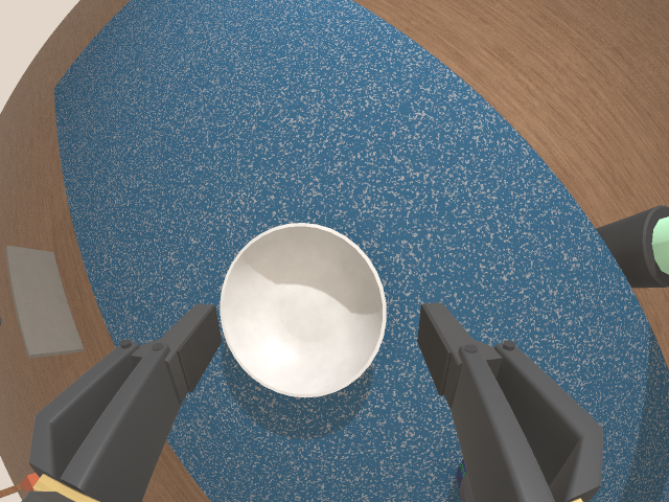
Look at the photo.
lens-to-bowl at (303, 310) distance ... 0.303 m
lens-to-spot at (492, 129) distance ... 0.283 m
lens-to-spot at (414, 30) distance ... 0.954 m
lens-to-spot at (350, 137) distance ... 0.316 m
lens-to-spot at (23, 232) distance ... 1.439 m
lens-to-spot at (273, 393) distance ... 0.304 m
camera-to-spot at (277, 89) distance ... 0.344 m
